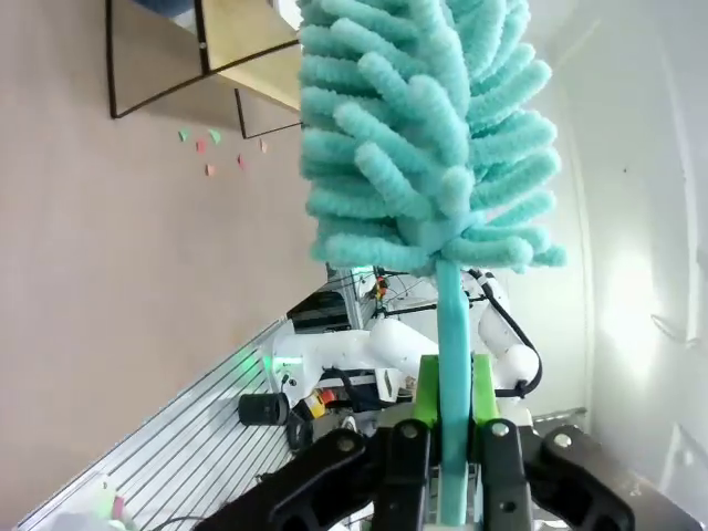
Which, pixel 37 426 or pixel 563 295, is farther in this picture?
pixel 563 295

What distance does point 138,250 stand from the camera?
1.532ft

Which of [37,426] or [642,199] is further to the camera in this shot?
[642,199]

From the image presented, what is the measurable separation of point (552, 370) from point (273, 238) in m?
3.642

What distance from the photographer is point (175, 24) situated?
0.564 metres

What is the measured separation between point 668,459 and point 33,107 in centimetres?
322.6

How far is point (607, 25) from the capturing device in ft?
6.583

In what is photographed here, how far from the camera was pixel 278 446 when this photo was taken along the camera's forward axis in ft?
3.387

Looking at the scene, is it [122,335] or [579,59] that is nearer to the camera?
[122,335]

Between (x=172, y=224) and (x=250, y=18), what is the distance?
333 millimetres

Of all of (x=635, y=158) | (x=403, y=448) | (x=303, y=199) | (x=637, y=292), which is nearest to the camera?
(x=403, y=448)

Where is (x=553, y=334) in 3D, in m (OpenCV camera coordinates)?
(1.937, 0.614, 3.560)

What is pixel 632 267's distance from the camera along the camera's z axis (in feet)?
8.112

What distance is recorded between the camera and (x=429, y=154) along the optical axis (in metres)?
0.102

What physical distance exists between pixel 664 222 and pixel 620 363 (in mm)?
1372

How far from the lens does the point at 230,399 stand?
855 millimetres

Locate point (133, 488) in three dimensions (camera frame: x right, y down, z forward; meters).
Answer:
(-0.355, 0.347, 0.507)

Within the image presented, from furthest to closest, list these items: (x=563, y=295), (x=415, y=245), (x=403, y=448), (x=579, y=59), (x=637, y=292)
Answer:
(x=563, y=295) > (x=579, y=59) > (x=637, y=292) > (x=415, y=245) > (x=403, y=448)

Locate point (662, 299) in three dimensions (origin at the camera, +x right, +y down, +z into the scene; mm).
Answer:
(1991, 179, 2064)

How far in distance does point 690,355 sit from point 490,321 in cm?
173.2

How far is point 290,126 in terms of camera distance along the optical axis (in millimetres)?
1105

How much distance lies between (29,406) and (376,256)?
14.45 inches

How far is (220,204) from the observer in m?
0.689
